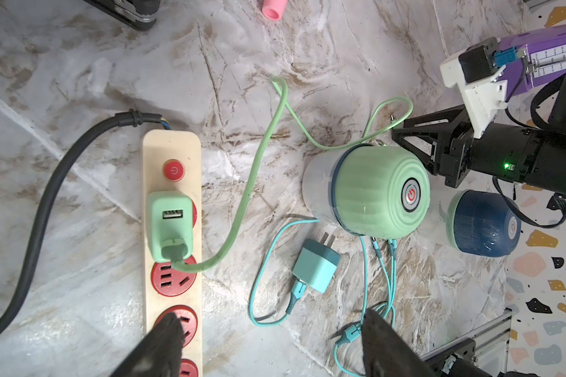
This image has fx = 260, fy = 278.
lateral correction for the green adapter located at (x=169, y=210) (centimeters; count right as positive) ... -6.8
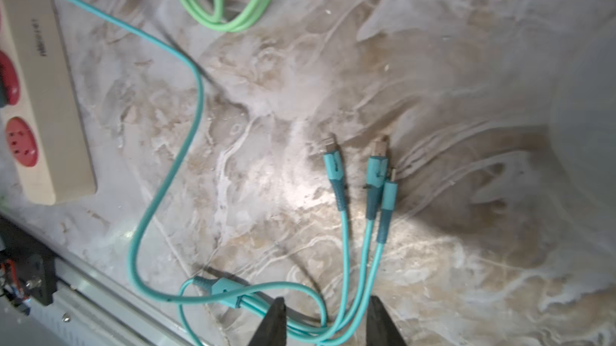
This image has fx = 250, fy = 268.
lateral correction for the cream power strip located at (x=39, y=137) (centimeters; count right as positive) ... -21.7
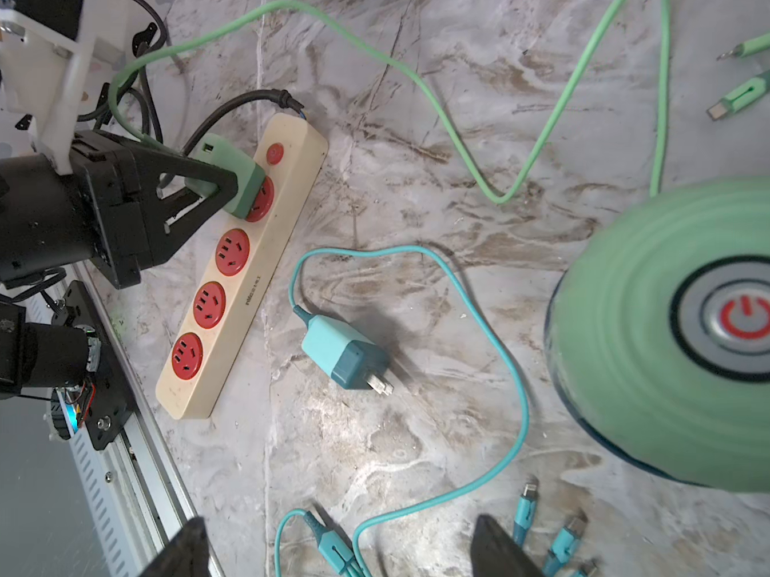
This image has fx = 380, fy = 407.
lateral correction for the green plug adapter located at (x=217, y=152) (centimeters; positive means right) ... -9.6
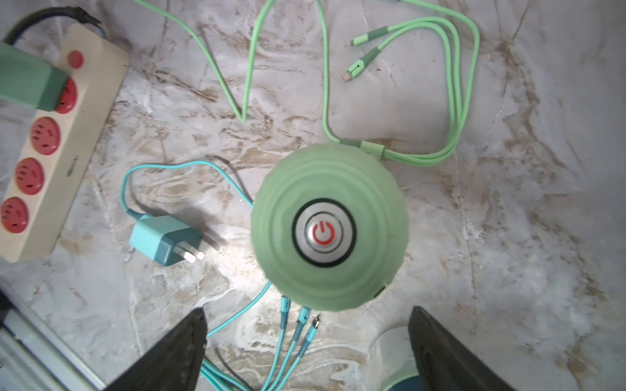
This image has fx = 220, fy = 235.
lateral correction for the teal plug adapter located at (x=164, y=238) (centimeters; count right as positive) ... -12.8
